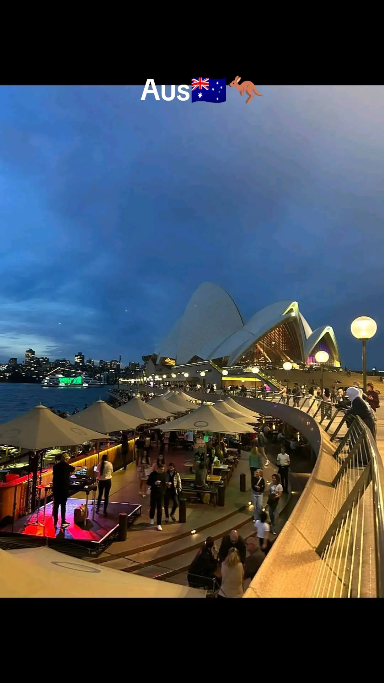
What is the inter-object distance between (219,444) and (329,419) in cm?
418

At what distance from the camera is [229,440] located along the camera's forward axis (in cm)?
1781

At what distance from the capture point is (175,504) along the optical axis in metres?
7.85

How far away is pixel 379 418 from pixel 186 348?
155 feet

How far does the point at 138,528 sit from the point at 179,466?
584 cm

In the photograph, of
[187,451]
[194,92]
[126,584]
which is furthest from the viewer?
[187,451]

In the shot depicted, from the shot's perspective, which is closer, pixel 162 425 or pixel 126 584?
pixel 126 584

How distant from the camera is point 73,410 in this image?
52.6m

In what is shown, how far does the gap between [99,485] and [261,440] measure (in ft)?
33.2

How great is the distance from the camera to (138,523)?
737cm

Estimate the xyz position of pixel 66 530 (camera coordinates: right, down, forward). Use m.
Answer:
(-2.26, 3.39, 6.32)

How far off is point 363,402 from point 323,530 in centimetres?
268

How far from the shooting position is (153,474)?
22.9 feet

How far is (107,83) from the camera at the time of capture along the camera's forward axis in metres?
3.25

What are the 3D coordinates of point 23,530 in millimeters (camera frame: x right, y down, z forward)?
(-2951, 3312, 6156)

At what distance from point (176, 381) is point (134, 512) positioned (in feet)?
168

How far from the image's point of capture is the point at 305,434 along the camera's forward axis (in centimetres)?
1105

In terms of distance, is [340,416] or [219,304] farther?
[219,304]

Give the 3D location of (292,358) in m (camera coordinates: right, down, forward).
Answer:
(13.60, 2.23, 47.47)

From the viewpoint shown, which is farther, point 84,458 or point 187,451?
point 187,451

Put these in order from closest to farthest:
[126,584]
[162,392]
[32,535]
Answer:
1. [126,584]
2. [32,535]
3. [162,392]

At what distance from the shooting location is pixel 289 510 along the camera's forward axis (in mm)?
8992

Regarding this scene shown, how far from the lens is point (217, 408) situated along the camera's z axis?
11.9 m
